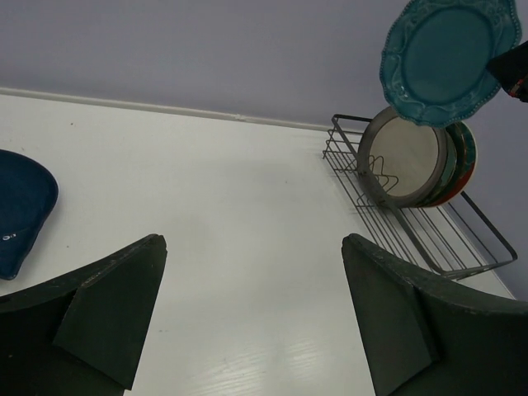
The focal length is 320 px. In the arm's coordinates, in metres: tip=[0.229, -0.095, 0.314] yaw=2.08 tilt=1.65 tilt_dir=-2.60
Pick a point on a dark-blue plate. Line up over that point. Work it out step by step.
Dark-blue plate: pixel (28, 187)
Where the gripper would land: (167, 395)
Offset right in the image ~ -0.239 m
Offset up in the image ~ 0.227 m
Image right, in the arm's axes = (cos(yaw), sin(yaw)) = (cos(2.08), sin(2.08)) = (-0.487, 0.873)
Image up, in the arm's axes = (-sin(yaw), cos(yaw)) = (-0.873, -0.487)
Move = offset right * image right + offset up * image up = -0.239 * (-0.487, 0.873) + 0.227 * (-0.873, -0.487) = (-0.082, -0.319) m
Target = tip + move = (0.229, -0.095) + (-0.082, -0.319) = (0.147, -0.414) m
Length of the move = sqrt((-0.082)**2 + (-0.319)**2) = 0.329 m
Lined up before the move (within 0.02 m)? 0.329 >= 0.02, so no
